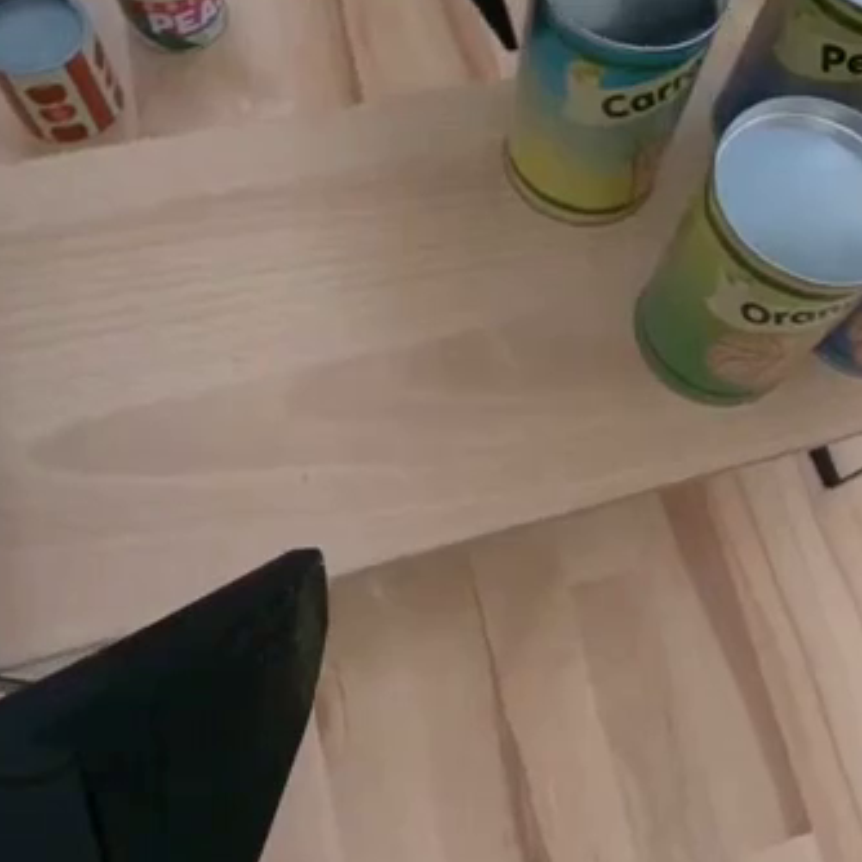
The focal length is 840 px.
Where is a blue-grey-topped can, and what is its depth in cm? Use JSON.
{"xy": [625, 19], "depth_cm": 28.2}
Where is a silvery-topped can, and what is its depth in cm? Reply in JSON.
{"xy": [171, 3], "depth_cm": 50.7}
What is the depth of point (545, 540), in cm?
45.7
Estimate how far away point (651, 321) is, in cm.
32.4
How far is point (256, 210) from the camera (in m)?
0.337
